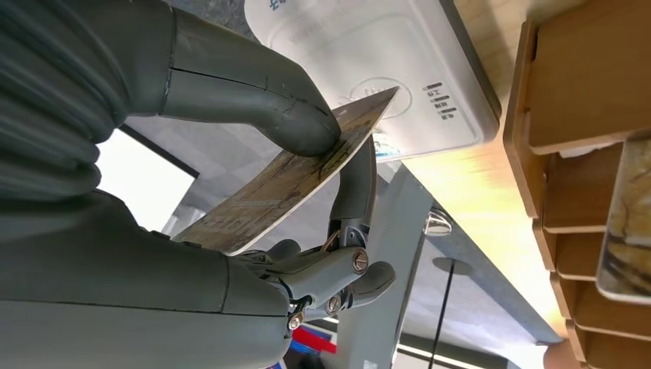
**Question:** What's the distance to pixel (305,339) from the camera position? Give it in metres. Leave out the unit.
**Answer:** 1.58

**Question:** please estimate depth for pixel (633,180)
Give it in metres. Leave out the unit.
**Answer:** 0.09

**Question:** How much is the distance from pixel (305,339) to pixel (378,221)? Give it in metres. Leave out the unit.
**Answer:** 0.65

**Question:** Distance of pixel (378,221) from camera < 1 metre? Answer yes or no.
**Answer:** no

